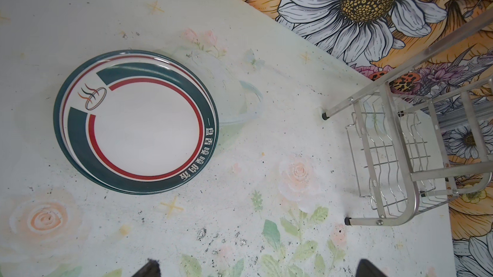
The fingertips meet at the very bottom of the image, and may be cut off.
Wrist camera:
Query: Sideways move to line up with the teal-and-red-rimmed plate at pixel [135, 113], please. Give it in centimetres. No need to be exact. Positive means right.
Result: -18
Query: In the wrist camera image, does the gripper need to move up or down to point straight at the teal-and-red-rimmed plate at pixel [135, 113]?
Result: up
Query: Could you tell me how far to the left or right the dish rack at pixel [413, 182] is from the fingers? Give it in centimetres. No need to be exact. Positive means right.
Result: 24
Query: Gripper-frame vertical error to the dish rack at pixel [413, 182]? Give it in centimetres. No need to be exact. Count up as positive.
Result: -8
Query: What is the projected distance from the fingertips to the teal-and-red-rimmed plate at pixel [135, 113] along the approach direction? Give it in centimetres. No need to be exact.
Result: 23
